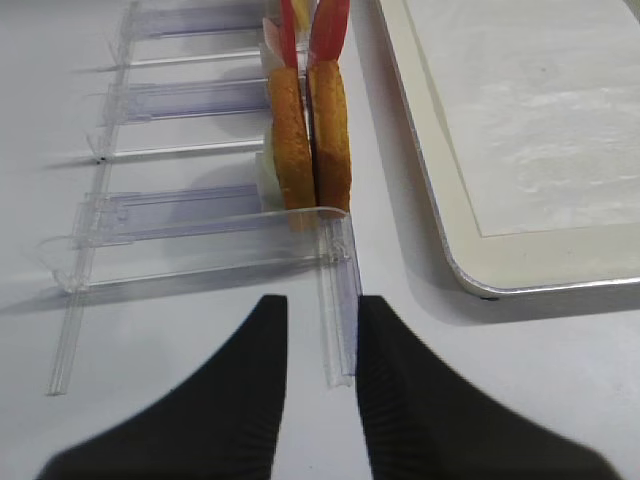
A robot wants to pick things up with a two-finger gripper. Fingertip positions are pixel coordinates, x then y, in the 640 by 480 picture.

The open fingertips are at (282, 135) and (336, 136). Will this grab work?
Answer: No

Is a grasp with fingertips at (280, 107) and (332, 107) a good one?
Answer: No

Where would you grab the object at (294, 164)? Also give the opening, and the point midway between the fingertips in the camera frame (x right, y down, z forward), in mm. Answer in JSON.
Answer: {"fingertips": [[253, 135], [366, 136]], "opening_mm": 66, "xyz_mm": [-7, -47, 284]}

